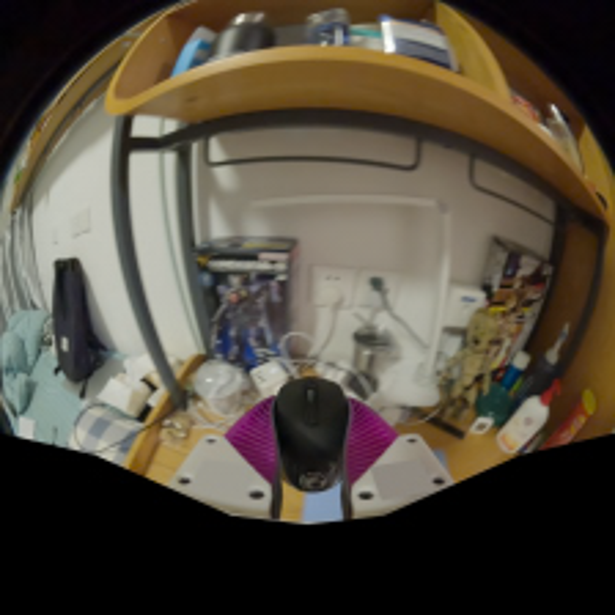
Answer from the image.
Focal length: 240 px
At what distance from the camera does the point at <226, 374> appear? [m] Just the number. 0.432
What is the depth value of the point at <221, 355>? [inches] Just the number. 21.0
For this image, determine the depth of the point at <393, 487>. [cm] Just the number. 6.4
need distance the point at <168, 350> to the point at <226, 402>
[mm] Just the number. 380
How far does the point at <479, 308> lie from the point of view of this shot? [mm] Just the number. 401
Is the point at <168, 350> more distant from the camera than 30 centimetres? yes
